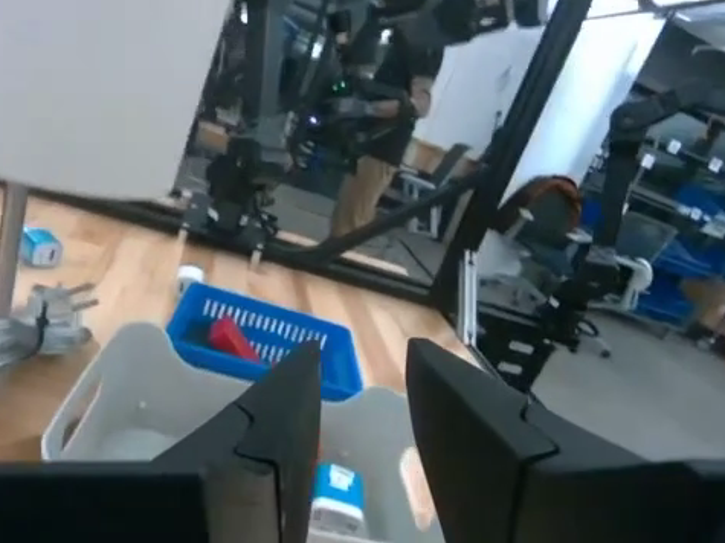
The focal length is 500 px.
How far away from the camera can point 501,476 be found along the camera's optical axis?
0.210 feet

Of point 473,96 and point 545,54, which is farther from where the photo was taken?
point 473,96

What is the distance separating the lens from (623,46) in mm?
3892

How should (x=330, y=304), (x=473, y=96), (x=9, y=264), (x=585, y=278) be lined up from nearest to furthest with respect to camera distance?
1. (x=9, y=264)
2. (x=330, y=304)
3. (x=585, y=278)
4. (x=473, y=96)

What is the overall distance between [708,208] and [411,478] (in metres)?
5.484

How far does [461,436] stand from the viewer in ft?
0.250

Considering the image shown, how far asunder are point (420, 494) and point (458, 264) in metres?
0.550

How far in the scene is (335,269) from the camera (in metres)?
0.781

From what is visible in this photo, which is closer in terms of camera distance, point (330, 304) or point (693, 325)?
point (330, 304)

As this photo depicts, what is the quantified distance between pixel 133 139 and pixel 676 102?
0.759 m

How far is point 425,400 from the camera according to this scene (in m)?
0.091

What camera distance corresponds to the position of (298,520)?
7.3cm

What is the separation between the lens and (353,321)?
659 millimetres

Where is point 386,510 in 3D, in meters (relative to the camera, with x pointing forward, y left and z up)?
(0.319, -0.015, -0.154)

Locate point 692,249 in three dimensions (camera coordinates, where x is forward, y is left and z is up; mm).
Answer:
(4887, -3102, 209)

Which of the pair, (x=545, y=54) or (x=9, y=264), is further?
(x=545, y=54)

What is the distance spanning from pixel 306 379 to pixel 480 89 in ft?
14.555

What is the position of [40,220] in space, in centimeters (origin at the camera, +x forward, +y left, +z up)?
(57.3, 39.4, 6.3)

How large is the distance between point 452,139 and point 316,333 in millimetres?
4049

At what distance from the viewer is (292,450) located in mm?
66

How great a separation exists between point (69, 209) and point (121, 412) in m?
0.441

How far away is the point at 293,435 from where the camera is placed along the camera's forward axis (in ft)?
0.220

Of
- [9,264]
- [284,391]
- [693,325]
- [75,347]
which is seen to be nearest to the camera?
[284,391]
